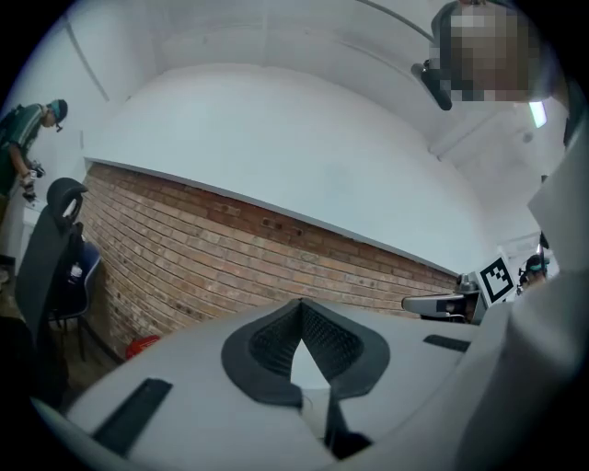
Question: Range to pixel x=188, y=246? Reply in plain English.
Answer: In camera coordinates, pixel x=188, y=246 has a depth of 0.65 m.

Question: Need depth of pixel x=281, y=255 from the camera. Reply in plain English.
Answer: From where the picture was taken, pixel x=281, y=255 is about 0.74 m away.

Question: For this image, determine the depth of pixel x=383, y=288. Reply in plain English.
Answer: From the viewpoint of this photo, pixel x=383, y=288 is 0.80 m away.

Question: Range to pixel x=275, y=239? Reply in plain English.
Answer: Measured from the camera, pixel x=275, y=239 is 0.75 m away.

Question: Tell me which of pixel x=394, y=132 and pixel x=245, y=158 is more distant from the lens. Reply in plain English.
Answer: Of pixel x=394, y=132 and pixel x=245, y=158, the one sitting further away is pixel x=394, y=132.

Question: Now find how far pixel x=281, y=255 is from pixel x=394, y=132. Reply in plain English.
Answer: The estimated distance from pixel x=281, y=255 to pixel x=394, y=132 is 1.60 m.

